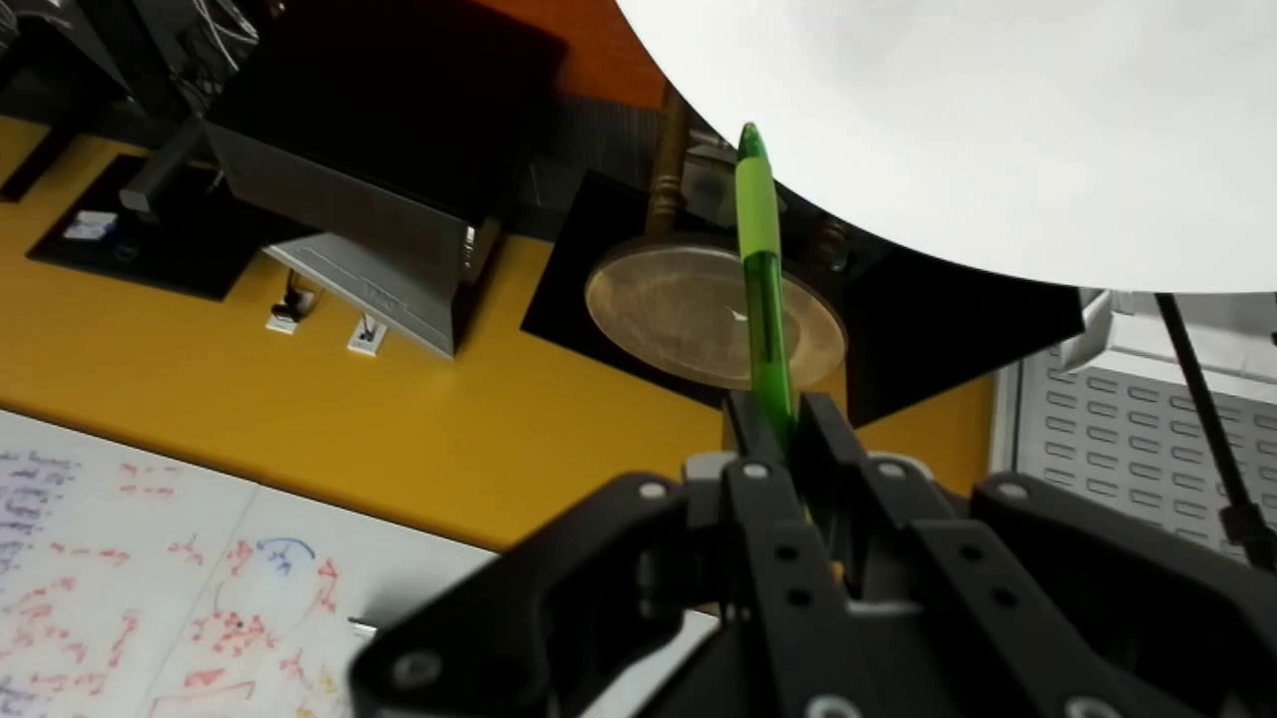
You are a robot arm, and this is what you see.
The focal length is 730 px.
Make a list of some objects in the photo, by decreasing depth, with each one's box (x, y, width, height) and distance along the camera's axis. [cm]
whiteboard: [0, 412, 715, 306]; 145.4 cm
gray perforated metal panel: [1015, 349, 262, 209]; 142.7 cm

